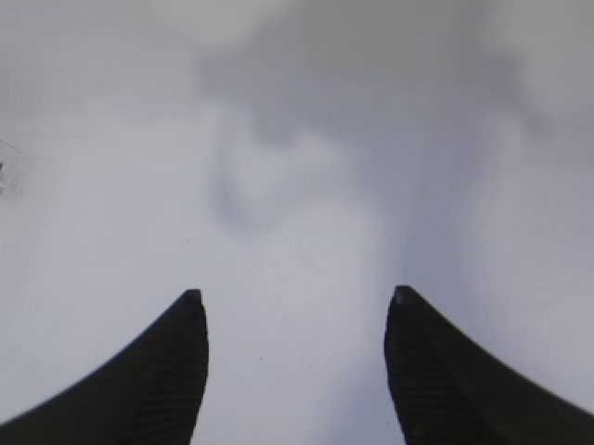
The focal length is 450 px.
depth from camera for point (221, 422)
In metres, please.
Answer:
0.282 metres
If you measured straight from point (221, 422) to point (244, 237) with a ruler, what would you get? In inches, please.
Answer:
4.6 inches
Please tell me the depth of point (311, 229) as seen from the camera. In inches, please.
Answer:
10.1 inches
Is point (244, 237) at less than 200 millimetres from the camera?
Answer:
no
